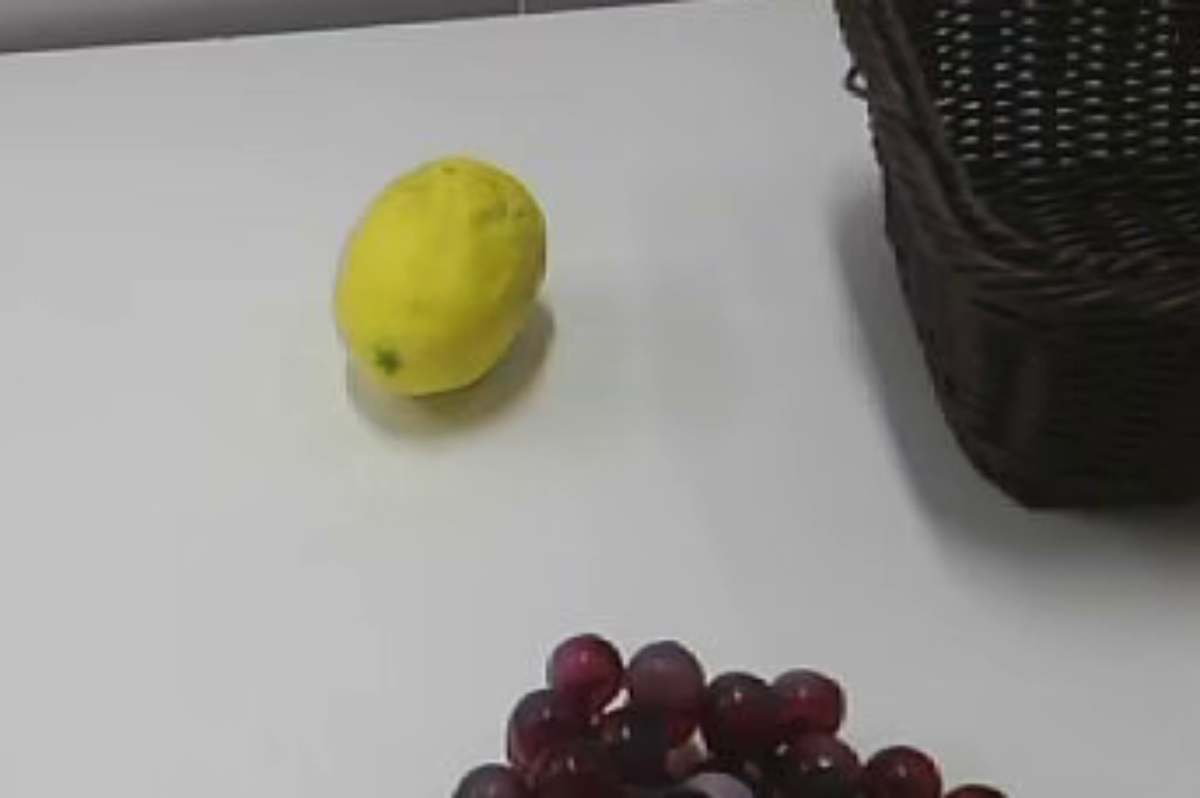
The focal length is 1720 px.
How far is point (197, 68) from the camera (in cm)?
63.6
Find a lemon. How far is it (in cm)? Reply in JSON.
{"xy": [446, 274], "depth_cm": 46.0}
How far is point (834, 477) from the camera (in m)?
0.46
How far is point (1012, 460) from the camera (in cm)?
42.8
